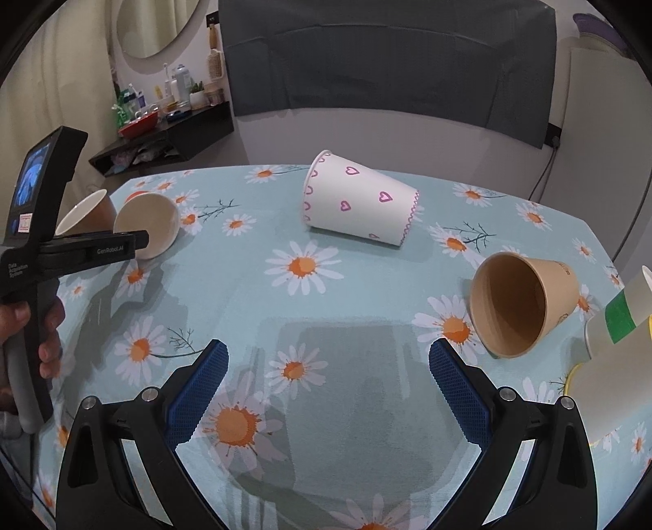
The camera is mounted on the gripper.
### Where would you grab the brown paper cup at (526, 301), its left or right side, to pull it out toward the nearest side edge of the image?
right

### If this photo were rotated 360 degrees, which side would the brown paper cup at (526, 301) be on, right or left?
right

